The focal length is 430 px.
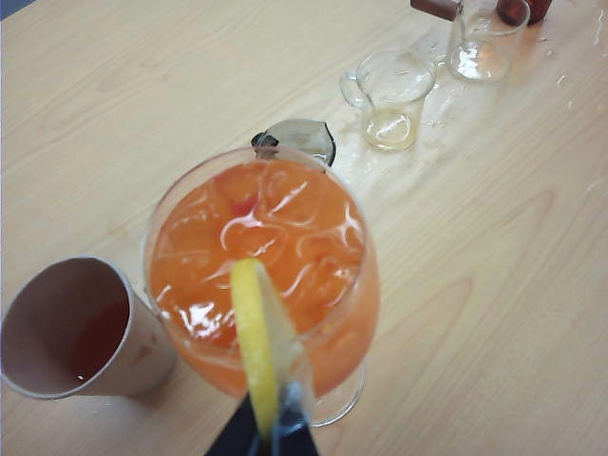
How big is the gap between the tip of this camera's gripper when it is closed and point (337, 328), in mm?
36

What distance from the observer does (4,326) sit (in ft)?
0.761

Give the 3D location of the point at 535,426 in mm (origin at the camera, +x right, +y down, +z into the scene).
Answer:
(140, 123, 271)

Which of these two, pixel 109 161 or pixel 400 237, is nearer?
pixel 400 237

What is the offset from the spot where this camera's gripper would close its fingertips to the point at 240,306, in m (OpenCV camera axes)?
(-0.007, -0.021, 0.001)

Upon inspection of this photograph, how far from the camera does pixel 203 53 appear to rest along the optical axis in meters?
0.452

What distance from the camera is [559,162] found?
356 mm

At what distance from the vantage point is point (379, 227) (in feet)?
1.126

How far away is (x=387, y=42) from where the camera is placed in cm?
43.8

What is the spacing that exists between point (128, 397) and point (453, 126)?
0.336 meters

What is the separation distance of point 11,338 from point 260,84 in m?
0.300

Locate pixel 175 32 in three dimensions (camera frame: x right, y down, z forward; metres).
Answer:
(-0.149, -0.214, 0.472)

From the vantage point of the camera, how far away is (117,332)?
0.300 m

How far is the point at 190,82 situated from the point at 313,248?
36.4 centimetres

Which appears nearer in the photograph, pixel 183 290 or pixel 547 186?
pixel 183 290

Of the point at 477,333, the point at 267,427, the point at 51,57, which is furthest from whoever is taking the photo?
the point at 51,57

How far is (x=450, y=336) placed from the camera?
0.984 feet

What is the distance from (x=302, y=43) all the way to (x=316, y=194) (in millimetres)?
362

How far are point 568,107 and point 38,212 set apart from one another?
47.3cm

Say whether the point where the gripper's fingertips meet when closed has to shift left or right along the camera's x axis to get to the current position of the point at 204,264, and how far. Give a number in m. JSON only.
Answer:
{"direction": "left", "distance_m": 0.022}

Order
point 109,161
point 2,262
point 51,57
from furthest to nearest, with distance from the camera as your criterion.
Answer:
point 51,57 > point 109,161 > point 2,262

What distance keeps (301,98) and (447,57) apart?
14.8 centimetres

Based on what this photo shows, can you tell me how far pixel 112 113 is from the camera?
16.68 inches

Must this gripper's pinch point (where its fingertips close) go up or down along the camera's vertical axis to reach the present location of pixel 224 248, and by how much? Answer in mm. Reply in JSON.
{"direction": "up", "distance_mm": 32}

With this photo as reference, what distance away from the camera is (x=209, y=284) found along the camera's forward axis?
123mm

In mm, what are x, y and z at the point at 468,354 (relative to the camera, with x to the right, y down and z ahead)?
(106, 85, 293)
